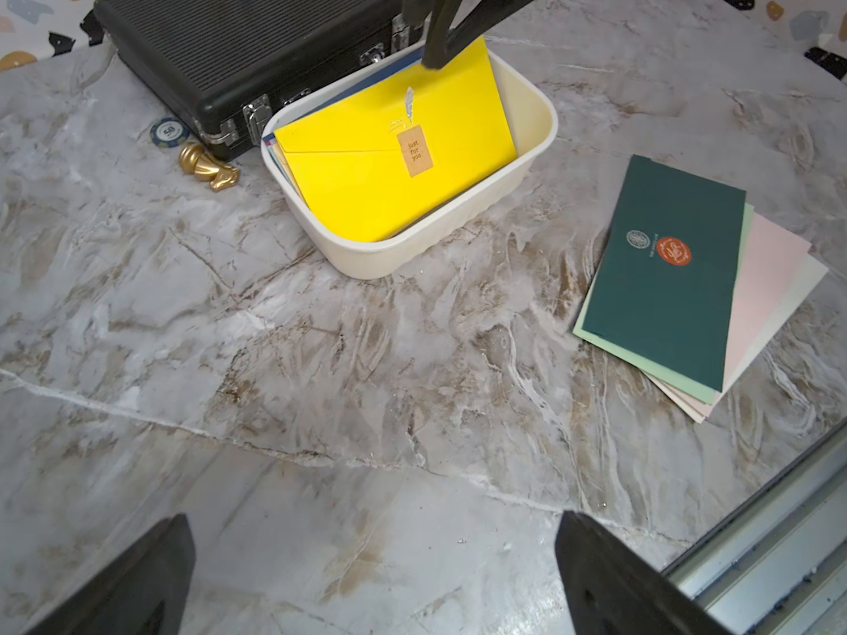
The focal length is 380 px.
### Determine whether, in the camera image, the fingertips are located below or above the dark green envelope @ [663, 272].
below

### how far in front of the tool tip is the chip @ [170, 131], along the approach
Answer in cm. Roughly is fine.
37

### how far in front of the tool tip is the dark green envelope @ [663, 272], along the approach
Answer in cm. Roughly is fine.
26

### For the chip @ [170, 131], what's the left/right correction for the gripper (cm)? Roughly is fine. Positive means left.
21

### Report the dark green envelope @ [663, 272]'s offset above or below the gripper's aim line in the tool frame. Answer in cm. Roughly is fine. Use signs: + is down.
3

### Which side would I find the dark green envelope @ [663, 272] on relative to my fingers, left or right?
right

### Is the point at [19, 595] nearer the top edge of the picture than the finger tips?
no

